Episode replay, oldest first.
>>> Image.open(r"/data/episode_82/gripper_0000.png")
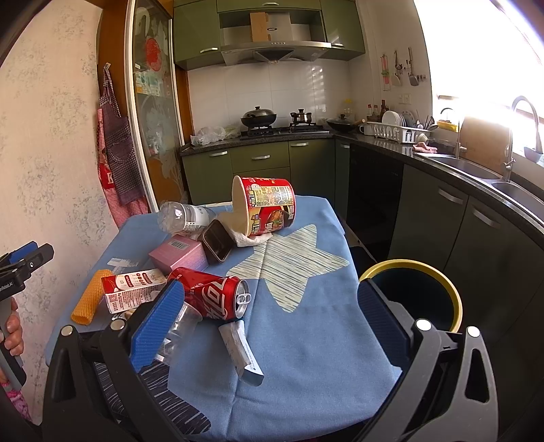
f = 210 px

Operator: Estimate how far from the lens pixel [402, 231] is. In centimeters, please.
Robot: 94.4 cm.
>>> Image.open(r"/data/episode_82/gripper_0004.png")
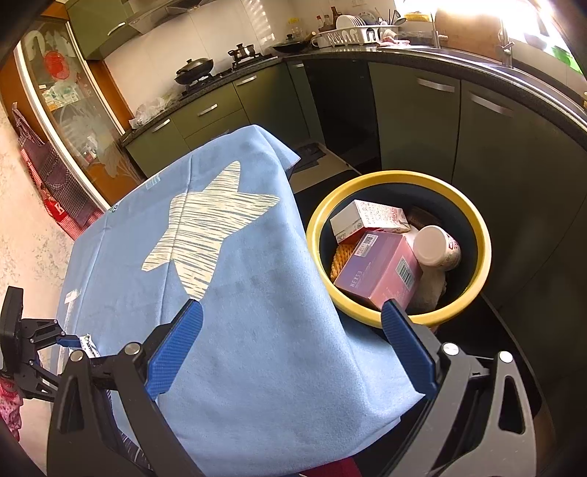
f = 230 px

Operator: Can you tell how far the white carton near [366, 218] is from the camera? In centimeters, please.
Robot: 26.2 cm.
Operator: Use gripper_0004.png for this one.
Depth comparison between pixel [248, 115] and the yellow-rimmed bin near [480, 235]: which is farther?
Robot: Pixel [248, 115].
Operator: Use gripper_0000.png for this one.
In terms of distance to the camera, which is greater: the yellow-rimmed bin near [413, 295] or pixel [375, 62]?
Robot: Pixel [375, 62].
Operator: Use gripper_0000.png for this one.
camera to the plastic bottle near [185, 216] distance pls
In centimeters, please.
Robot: 35.6 cm.
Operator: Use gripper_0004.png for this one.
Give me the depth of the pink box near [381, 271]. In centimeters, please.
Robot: 20.9 cm.
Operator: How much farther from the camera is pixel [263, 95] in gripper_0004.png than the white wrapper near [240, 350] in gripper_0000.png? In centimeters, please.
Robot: 118.3 cm.
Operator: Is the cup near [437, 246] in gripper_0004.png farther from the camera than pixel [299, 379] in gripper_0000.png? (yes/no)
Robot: Yes.
